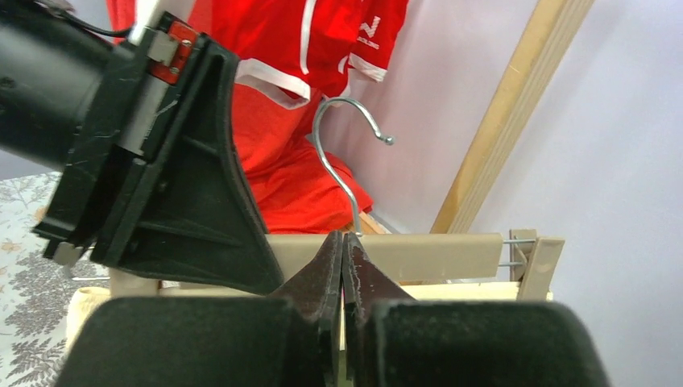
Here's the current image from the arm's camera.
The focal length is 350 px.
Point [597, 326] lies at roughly 505 millimeters from the camera.
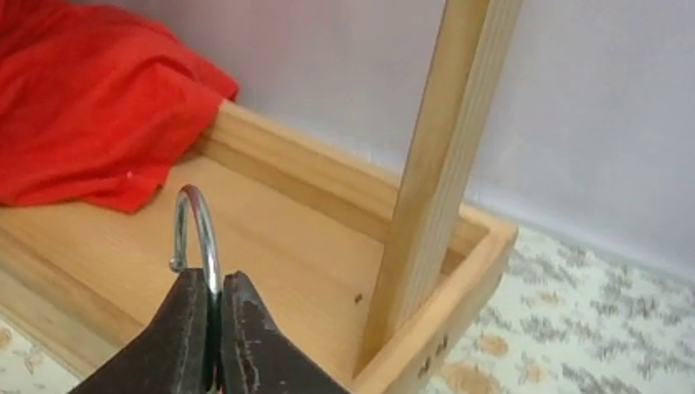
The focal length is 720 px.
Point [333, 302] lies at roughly 454 millimeters from the camera.
